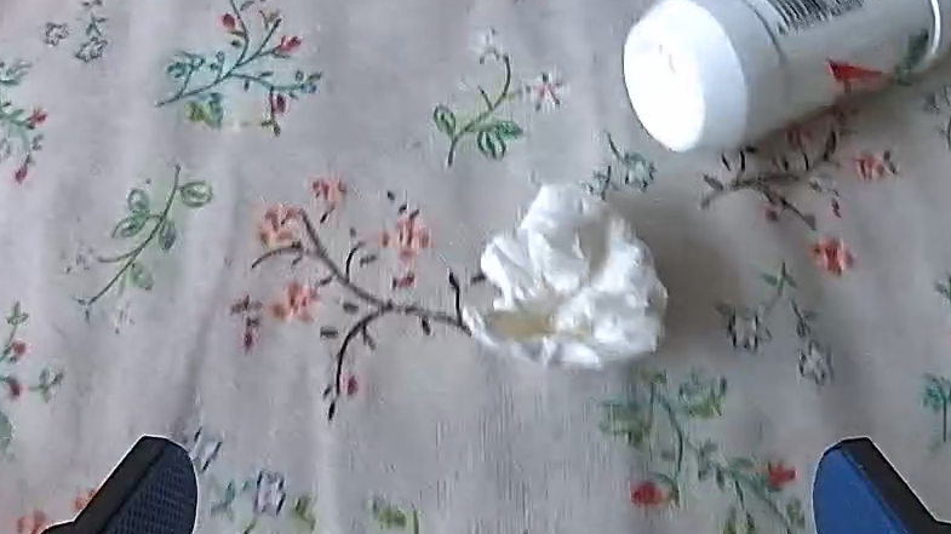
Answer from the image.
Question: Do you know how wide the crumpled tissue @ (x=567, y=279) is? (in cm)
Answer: 3.6 centimeters or so.

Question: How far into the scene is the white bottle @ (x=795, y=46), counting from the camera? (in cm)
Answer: Roughly 14.3 centimeters from the viewpoint.

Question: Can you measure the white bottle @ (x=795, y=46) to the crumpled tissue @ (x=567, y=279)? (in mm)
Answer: About 68 millimeters, straight-line.

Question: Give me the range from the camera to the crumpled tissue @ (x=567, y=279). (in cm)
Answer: Approximately 13.7 centimeters.

